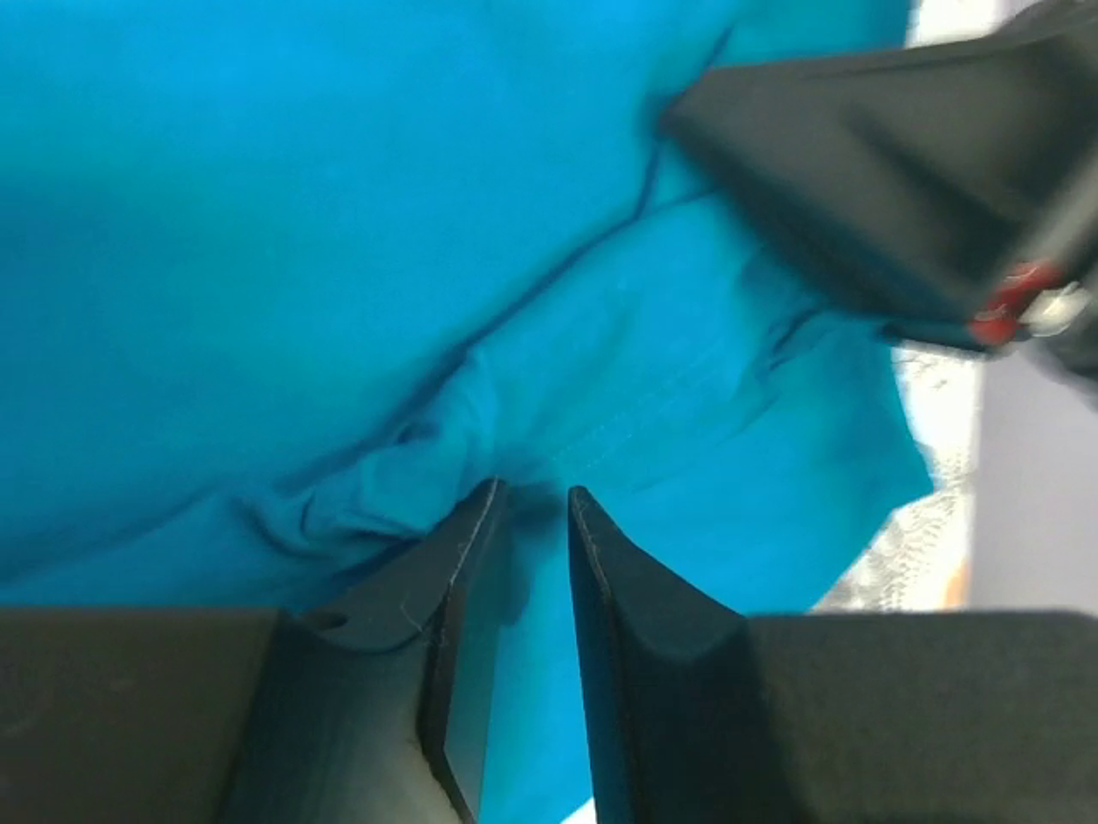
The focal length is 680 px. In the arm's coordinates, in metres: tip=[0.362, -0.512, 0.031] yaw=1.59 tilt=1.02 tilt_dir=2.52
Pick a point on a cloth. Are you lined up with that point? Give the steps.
Cloth: at (349, 261)
Going straight down, the gripper lands at: (520, 497)
Error right in the picture ≈ -0.039 m
Error up in the picture ≈ 0.049 m
Picture right, in the arm's axes = (cos(yaw), sin(yaw)) = (cos(1.59), sin(1.59)) = (-0.019, 1.000)
Picture up, in the arm's axes = (-sin(yaw), cos(yaw)) = (-1.000, -0.019)
Move = error right × picture right + error up × picture up = -0.039 × (-0.019, 1.000) + 0.049 × (-1.000, -0.019) = (-0.048, -0.040) m
New position = tip + move = (0.362, -0.512) + (-0.048, -0.040) = (0.314, -0.552) m
Length of the move = √((-0.048)² + (-0.040)²) = 0.062 m
Lined up (within 0.02 m)? 0.062 ≥ 0.02, so no
